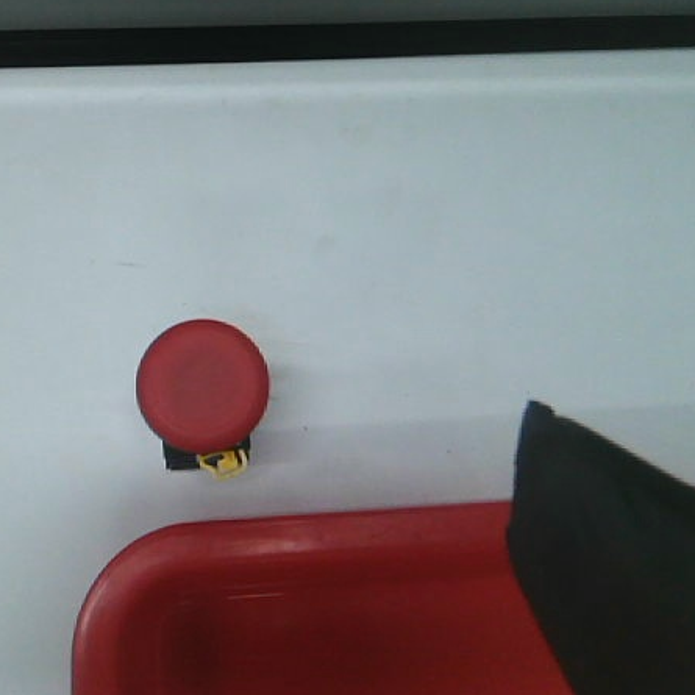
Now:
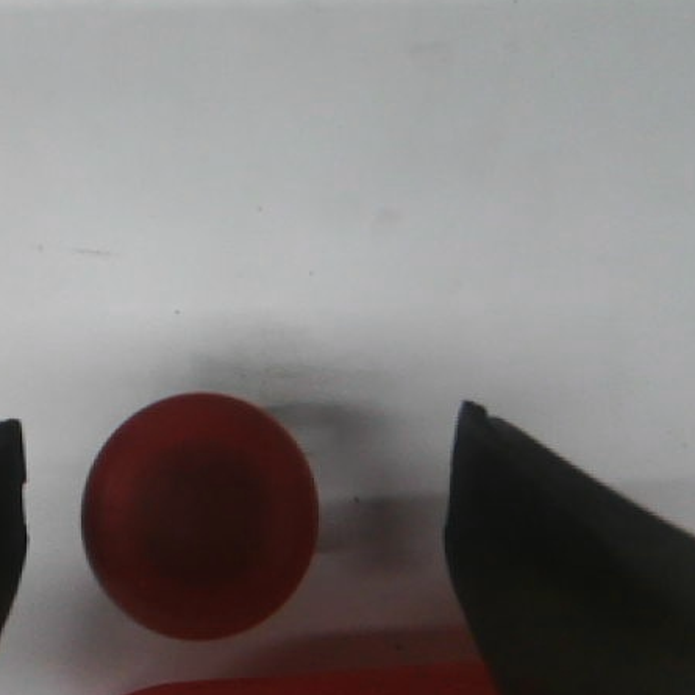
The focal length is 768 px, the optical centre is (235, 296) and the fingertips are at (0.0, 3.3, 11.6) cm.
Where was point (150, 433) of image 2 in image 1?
[174, 337]
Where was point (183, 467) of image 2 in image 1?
[193, 353]
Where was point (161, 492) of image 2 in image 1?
[182, 363]
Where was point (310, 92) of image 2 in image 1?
[274, 161]
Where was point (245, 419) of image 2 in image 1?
[228, 330]
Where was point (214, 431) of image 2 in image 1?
[210, 336]
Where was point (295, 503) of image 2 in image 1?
[256, 375]
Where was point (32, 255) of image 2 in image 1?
[87, 267]
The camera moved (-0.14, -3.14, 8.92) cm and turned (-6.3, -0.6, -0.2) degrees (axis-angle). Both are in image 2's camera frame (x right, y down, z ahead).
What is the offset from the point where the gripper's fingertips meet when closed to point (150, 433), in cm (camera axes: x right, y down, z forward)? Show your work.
Same point in image 1: (174, 337)
Lens distortion: small
Corrected for the turn = (174, 337) rotated by (6.3, 0.6, 0.2) degrees = (182, 252)
Parallax in y = 252 − 433 = -181 px
Pixels from centre = 252 − 296 = -44 px
Depth = (focal length × move down − pixels from centre × move ahead) ÷ parallax = (768 × (-3.14) − (-44) × 8.92) ÷ (-181) = (-2411.52 − (-392.48)) ÷ (-181) = -2019.04 ÷ (-181) = 11.2 cm
Right of the camera = (x − centre x) × depth ÷ focal length = (150 − 235) × 11.2 ÷ 768 = -1.2 cm
Down from the camera = (y − centre y) × depth ÷ focal length = (433 − 296) × 11.2 ÷ 768 = 2.0 cm
From the fingertips = (right, down, depth) − fingertips = (-1.2, 2.0, 11.2) − (0.0, 3.3, 11.6) = (-1.2, -1.3, -0.4) cm
Between the fingers? maybe
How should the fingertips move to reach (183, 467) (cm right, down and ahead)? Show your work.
Same point in image 1: (193, 353)
Lens distortion: small
Corrected for the turn = (193, 353) rotated by (6.3, 0.6, 0.2) degrees = (201, 268)
Parallax in y = 268 − 467 = -199 px
Pixels from centre = 268 − 296 = -28 px
Depth = (focal length × move down − pixels from centre × move ahead) ÷ parallax = (768 × (-3.14) − (-28) × 8.92) ÷ (-199) = (-2411.52 − (-249.76)) ÷ (-199) = -2161.76 ÷ (-199) = 10.9 cm
Right of the camera = (x − centre x) × depth ÷ focal length = (183 − 235) × 10.9 ÷ 768 = -0.7 cm
Down from the camera = (y − centre y) × depth ÷ focal length = (467 − 296) × 10.9 ÷ 768 = 2.4 cm
From the fingertips = (right, down, depth) − fingertips = (-0.7, 2.4, 10.9) − (0.0, 3.3, 11.6) = (-0.7, -0.9, -0.7) cm
Between the fingers? maybe
